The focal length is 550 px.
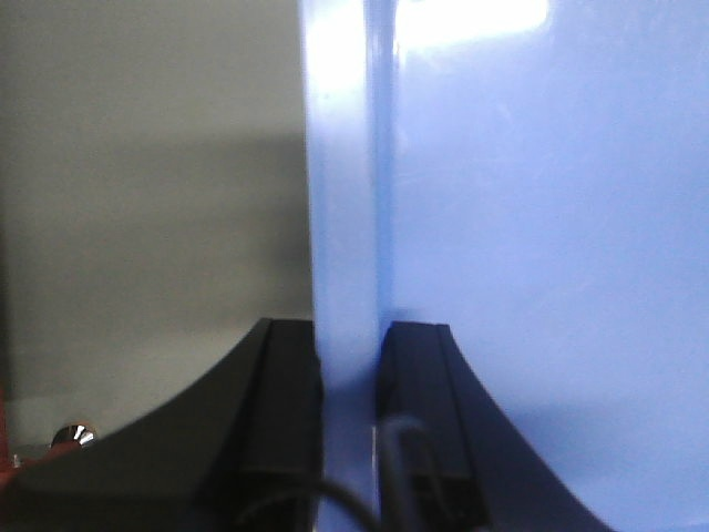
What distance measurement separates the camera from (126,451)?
67mm

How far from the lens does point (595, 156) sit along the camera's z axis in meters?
0.134

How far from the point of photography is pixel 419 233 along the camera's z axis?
142mm

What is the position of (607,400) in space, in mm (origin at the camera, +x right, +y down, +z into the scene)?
(73, 43, 151)

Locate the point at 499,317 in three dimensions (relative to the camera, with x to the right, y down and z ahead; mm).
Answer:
(42, 20, 145)

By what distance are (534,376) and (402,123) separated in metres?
0.077

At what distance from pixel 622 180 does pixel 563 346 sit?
45 millimetres

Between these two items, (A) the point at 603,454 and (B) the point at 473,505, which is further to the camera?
(A) the point at 603,454

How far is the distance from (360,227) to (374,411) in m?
0.037

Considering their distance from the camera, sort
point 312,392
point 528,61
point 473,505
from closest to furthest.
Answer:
point 473,505 → point 312,392 → point 528,61

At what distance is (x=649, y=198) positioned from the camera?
0.139 metres

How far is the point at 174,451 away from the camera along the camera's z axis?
2.64 inches

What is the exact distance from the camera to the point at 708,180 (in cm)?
13.4

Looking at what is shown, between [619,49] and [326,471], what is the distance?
0.116m

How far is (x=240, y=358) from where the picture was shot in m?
0.092

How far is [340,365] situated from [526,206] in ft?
0.208

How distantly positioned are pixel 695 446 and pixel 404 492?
0.427 ft

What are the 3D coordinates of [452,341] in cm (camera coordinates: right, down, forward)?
(2.2, 1.9, 10.6)

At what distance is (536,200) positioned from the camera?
13.5cm

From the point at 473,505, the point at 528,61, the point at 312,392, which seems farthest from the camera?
the point at 528,61

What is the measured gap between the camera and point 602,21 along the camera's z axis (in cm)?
13.1

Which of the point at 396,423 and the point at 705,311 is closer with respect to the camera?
the point at 396,423

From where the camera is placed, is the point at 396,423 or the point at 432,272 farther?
the point at 432,272
